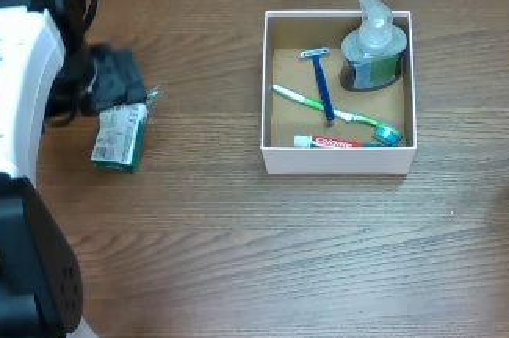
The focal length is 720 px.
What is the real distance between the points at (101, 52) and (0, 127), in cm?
30.1
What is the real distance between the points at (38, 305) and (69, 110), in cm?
32.0
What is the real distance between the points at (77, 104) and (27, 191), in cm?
31.8
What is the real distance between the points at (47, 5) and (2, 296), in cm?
23.5
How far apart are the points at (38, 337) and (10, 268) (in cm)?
5.9
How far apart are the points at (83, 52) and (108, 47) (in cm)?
10.0
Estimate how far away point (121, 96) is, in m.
0.766
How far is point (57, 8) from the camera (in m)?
0.597
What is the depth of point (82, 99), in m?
0.744
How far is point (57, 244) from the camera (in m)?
0.486
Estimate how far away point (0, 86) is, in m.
0.513
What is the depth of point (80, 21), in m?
0.641
